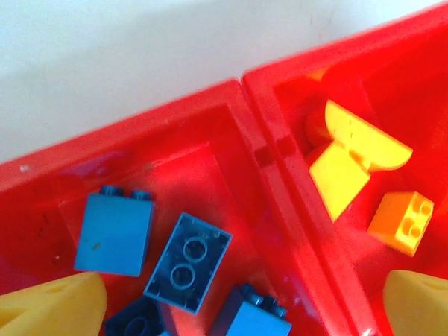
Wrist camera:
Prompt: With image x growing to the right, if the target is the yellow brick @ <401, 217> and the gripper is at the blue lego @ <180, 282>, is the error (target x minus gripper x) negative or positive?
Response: positive

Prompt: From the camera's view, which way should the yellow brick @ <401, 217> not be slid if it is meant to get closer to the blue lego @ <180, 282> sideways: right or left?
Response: right

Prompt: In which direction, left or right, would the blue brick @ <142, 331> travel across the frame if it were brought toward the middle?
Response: right

